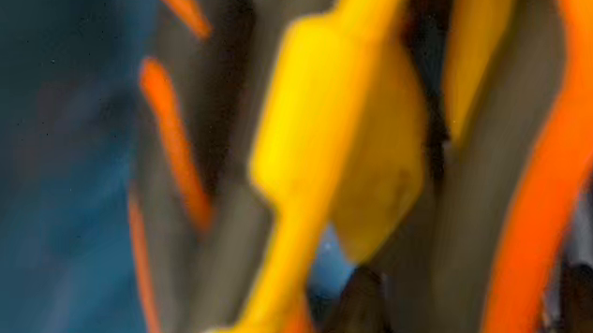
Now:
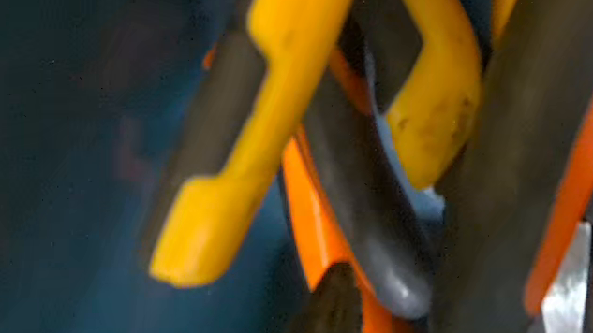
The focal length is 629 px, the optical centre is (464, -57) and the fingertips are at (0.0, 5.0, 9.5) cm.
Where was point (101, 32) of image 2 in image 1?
[17, 117]
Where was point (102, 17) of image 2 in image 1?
[17, 100]
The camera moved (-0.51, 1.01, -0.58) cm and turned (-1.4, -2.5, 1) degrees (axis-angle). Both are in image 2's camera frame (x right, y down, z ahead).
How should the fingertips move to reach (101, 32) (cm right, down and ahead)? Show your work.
In image 1: (17, 117)
Lens distortion: small
With the camera's turn undone = (17, 117) rotated by (1.4, 2.5, -1) degrees = (63, 103)
Shift in y = 103 - 32 = 71 px
Pixels from centre = 103 - (-57) = 160 px
Depth = (focal length * move down - pixels from centre * move ahead) / shift = (629 * 1.01 - 160 * (-0.58)) / 71 = (635.29 - (-92.8)) / 71 = 728.09 / 71 = 10.3 cm
Right of the camera = (x - centre x) * depth / focal length = (101 - 464) * 10.3 / 629 = -5.9 cm
Down from the camera = (y - centre y) * depth / focal length = (32 - (-57)) * 10.3 / 629 = 1.5 cm
Offset = (right, down, depth) - fingertips = (-5.9, 1.5, 10.3) - (0.0, 5.0, 9.5) = (-5.9, -3.5, 0.8) cm
Would the fingertips close on that exact spot? no
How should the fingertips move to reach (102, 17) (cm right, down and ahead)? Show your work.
In image 1: (17, 100)
Lens distortion: small
With the camera's turn undone = (17, 100) rotated by (1.4, 2.5, -1) degrees = (62, 87)
Shift in y = 87 - 17 = 70 px
Pixels from centre = 87 - (-57) = 144 px
Depth = (focal length * move down - pixels from centre * move ahead) / shift = (629 * 1.01 - 144 * (-0.58)) / 70 = (635.29 - (-83.52)) / 70 = 718.81 / 70 = 10.3 cm
Right of the camera = (x - centre x) * depth / focal length = (102 - 464) * 10.3 / 629 = -5.9 cm
Down from the camera = (y - centre y) * depth / focal length = (17 - (-57)) * 10.3 / 629 = 1.2 cm
Offset = (right, down, depth) - fingertips = (-5.9, 1.2, 10.3) - (0.0, 5.0, 9.5) = (-5.9, -3.8, 0.8) cm
Would the fingertips close on that exact spot? no
